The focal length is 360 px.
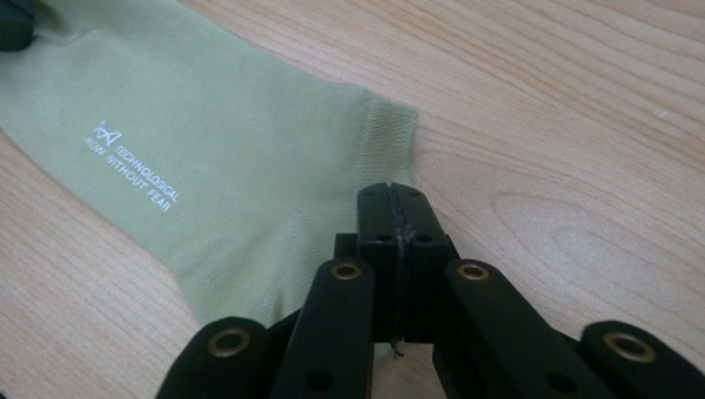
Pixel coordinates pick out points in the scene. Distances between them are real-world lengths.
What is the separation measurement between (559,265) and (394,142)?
0.209ft

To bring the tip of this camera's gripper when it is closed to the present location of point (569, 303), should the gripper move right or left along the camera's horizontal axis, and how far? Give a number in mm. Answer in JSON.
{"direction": "right", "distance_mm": 56}

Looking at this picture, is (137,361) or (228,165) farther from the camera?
(228,165)

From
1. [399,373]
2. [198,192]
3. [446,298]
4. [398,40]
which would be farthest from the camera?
[398,40]

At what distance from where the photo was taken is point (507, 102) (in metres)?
0.13

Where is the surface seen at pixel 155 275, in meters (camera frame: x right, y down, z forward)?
(-0.061, 0.024, 0.112)

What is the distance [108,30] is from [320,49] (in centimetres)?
8.5

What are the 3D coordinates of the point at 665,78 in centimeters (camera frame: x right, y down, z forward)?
(11.7, -4.5, 13.4)

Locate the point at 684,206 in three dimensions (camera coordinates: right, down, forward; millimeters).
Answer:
(108, 3, 117)

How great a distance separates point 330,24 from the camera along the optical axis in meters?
0.14

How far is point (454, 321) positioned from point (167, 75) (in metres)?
0.13

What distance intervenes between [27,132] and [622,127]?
0.699 feet

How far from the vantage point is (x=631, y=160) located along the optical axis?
123 millimetres

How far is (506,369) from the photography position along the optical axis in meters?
0.05

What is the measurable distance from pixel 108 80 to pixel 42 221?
56 mm

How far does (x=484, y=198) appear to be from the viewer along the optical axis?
11.9cm

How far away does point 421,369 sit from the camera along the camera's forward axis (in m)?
0.10

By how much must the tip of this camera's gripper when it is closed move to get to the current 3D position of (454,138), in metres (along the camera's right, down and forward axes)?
(0.027, -0.028, 0.014)

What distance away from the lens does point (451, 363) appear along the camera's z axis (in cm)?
7.0

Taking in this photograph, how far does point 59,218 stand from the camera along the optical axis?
0.12m

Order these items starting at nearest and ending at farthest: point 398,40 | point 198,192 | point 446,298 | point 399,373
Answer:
point 446,298
point 399,373
point 198,192
point 398,40

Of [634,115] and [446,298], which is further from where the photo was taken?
[634,115]

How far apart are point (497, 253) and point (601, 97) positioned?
0.07m

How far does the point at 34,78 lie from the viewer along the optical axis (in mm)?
136

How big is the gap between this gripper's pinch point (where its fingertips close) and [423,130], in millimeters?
38

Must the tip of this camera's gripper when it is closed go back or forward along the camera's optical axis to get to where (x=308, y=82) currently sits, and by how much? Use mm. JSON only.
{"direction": "forward", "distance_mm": 22}

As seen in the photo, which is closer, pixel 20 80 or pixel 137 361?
pixel 137 361
